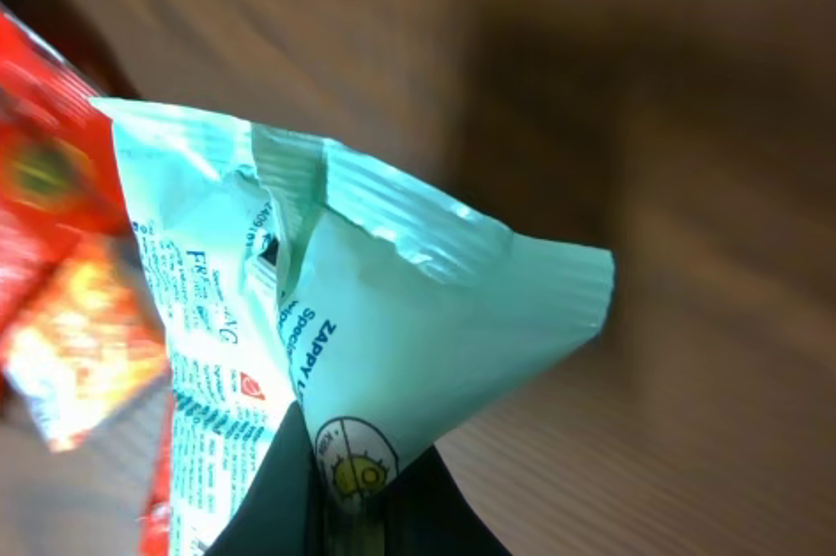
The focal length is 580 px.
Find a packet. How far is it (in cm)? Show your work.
Position in the image: (82, 351)
Opposite edges: (43, 289), (118, 409)
Size in pixels = sqrt((118 - 43)^2 + (409 - 289)^2) = 142 px
Actual size: about 5.1 cm
Distance from the camera = focal length * actual size / size in pixels = 580 * 5.1 / 142 = 20.8 cm
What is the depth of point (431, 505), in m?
0.060
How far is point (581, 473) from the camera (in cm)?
19.5
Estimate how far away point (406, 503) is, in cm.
6.3
